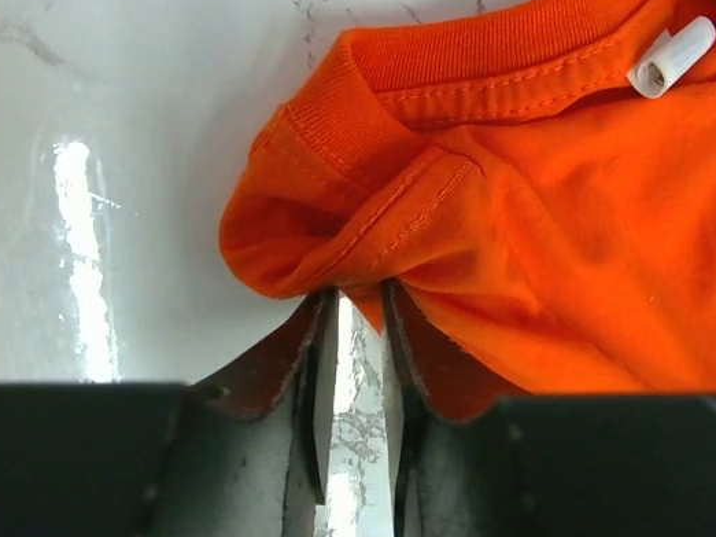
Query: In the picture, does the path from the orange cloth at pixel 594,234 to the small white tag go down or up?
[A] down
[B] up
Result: [B] up
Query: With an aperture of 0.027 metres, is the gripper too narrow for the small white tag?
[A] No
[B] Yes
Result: [A] No
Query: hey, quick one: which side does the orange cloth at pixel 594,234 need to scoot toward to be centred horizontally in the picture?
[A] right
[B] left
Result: [B] left
